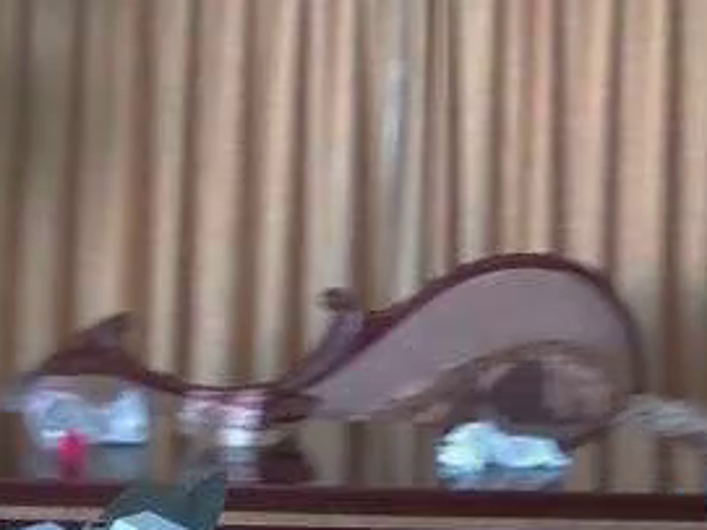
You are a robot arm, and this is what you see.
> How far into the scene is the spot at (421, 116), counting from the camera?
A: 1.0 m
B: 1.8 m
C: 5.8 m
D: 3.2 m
D
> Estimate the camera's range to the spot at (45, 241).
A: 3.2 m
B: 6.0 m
A
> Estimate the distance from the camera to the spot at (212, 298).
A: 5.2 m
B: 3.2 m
B
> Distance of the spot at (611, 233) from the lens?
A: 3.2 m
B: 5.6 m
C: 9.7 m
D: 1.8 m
A
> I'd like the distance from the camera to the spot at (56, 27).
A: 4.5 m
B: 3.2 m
B
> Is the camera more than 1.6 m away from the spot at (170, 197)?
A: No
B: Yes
B
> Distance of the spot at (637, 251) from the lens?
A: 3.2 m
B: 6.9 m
A
